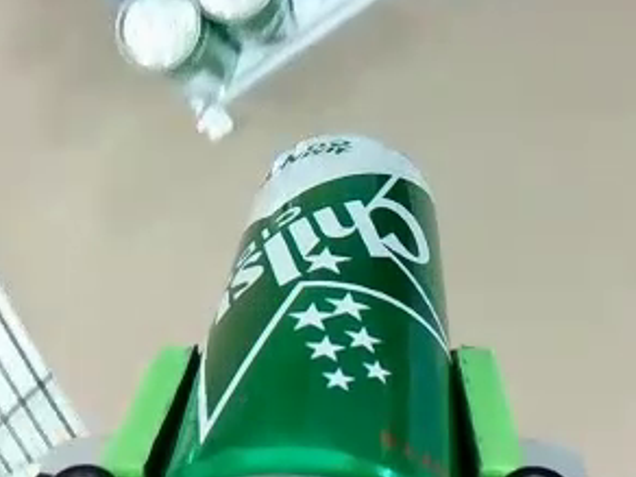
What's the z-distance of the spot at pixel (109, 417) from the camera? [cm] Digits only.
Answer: 60.6
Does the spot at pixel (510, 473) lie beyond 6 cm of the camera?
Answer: Yes.
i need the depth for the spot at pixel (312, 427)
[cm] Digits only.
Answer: 10.3
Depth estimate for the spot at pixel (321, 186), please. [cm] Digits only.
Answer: 16.9
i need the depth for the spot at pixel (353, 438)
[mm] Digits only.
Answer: 102
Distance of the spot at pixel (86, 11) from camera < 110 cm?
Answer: Yes.
